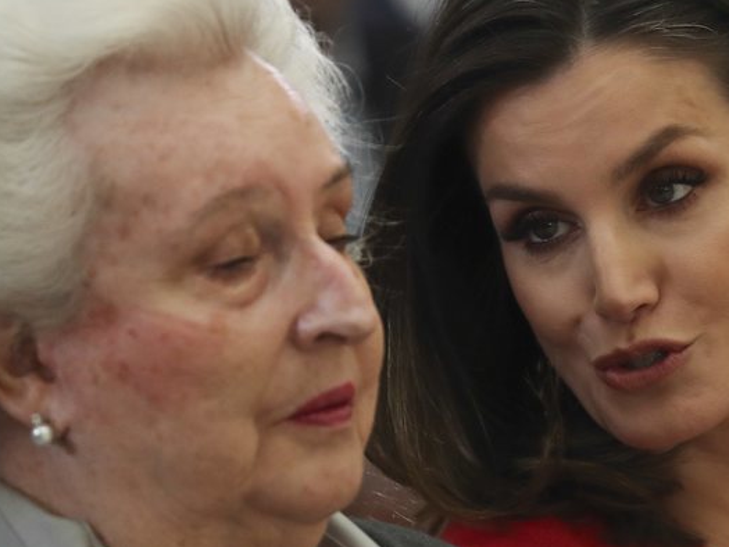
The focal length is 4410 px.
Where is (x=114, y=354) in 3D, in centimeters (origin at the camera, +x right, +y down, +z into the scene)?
(-21, 7, 364)

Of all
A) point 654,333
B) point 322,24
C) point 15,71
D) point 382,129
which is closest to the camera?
point 15,71

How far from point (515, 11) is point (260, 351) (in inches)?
34.4

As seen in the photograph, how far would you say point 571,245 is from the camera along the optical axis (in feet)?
14.7

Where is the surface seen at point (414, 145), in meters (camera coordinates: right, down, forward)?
(0.05, -0.14, 4.67)

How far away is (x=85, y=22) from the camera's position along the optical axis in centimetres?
369

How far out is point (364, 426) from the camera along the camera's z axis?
3.90m

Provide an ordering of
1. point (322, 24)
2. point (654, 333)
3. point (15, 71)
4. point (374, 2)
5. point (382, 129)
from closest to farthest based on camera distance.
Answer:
1. point (15, 71)
2. point (654, 333)
3. point (382, 129)
4. point (322, 24)
5. point (374, 2)

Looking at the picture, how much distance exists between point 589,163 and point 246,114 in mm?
664

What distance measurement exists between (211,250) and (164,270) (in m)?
0.06

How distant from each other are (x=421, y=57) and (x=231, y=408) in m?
1.06

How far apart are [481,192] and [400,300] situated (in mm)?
220

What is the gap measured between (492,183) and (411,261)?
0.33 metres

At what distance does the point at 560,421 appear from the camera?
4.73 metres

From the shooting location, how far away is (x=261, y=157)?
12.3ft

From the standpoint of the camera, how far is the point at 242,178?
3718 mm

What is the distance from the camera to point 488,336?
4.85 meters

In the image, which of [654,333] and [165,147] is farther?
[654,333]

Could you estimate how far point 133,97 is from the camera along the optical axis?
3.69m

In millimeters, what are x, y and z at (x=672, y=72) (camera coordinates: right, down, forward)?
(311, -202, 4436)

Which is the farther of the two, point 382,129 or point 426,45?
point 382,129

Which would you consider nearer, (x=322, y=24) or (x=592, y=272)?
(x=592, y=272)

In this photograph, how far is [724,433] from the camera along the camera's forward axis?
4.76 meters
